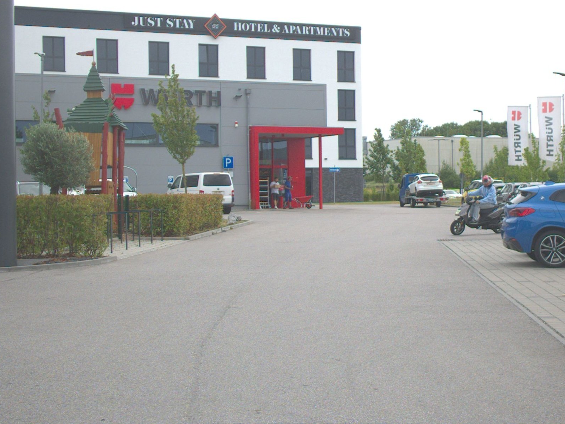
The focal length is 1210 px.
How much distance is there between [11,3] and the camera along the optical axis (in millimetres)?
20899

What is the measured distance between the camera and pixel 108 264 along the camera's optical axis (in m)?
21.8

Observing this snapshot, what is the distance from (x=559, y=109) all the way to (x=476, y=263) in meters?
51.7

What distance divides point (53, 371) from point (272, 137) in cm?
5862

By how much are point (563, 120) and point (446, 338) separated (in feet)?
205

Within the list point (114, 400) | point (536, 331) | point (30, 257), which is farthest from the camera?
point (30, 257)

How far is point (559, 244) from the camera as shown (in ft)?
71.3

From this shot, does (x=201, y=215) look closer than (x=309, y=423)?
No

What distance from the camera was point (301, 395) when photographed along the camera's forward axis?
8.93 m

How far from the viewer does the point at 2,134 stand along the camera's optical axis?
21.0 meters

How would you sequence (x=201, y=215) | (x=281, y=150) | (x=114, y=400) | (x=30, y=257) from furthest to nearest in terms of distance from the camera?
(x=281, y=150) → (x=201, y=215) → (x=30, y=257) → (x=114, y=400)

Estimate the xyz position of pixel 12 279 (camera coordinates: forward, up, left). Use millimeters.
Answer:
(18853, -1039, 4190)

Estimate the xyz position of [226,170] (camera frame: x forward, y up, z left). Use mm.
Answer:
(57212, 1935, 2622)

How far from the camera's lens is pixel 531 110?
79.2m

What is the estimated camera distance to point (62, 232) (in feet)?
74.5

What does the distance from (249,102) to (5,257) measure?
1701 inches

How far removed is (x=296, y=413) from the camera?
8379mm

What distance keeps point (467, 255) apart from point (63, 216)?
838cm

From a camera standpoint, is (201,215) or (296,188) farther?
(296,188)

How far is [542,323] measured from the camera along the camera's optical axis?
1369 centimetres

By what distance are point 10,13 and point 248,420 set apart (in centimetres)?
1453

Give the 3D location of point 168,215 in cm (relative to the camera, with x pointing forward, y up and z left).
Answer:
(3173, -8, 297)

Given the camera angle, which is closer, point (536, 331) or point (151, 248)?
point (536, 331)
